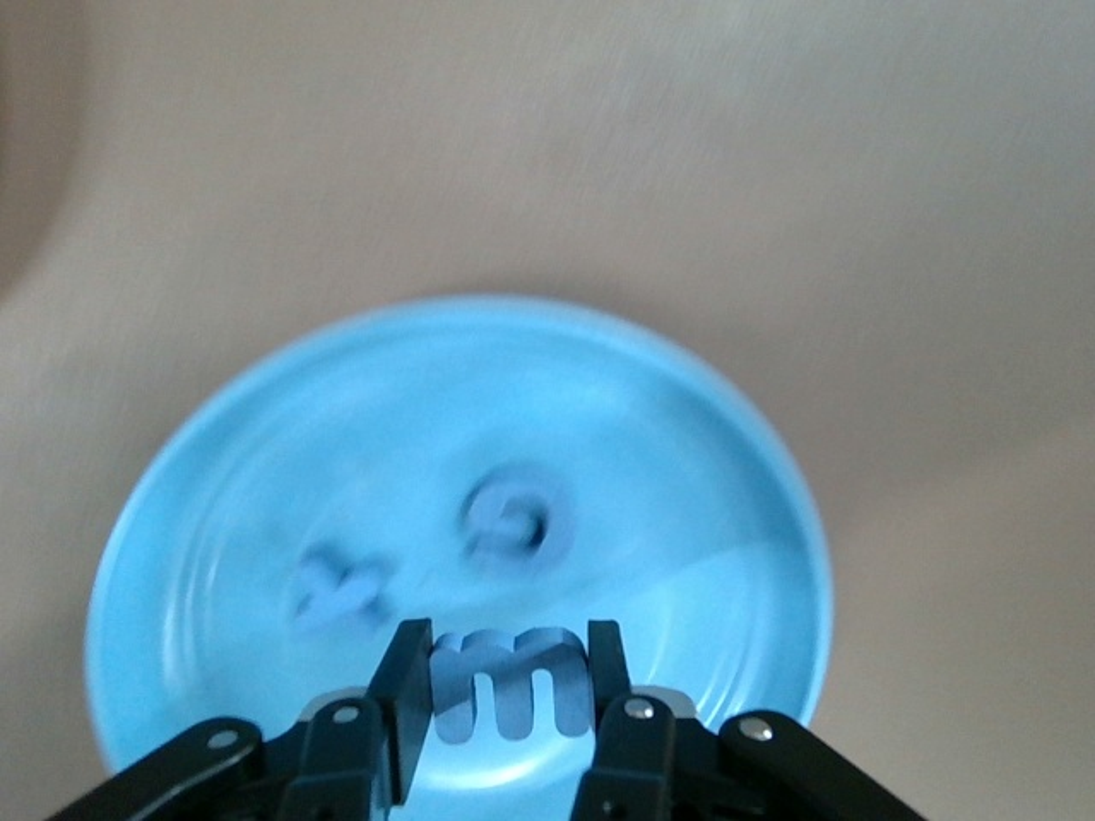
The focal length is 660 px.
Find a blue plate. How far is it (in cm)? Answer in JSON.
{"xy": [355, 457], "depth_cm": 18.1}
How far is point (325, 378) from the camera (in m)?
0.168
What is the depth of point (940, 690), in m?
0.237
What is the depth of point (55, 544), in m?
0.183
